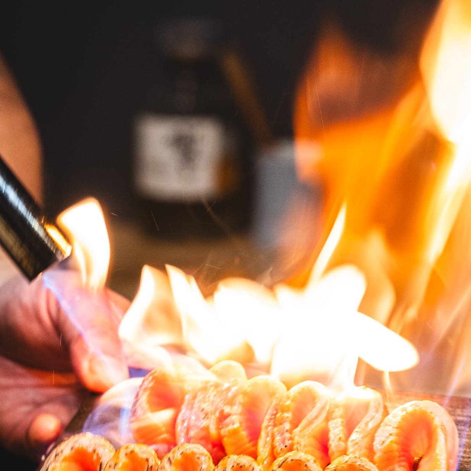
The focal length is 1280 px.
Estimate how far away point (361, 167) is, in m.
0.788
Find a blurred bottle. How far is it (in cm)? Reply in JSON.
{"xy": [193, 137], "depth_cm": 87.1}
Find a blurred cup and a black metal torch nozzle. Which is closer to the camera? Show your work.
Blurred cup: pixel (282, 199), depth ~ 90.2 cm
Black metal torch nozzle: pixel (2, 201), depth ~ 55.6 cm
Compare the depths: 55.6 < 90.2
Answer: black metal torch nozzle
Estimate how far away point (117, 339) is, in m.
0.703
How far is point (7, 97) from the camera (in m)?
0.898
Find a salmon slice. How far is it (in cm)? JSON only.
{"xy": [420, 451], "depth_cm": 60.5}
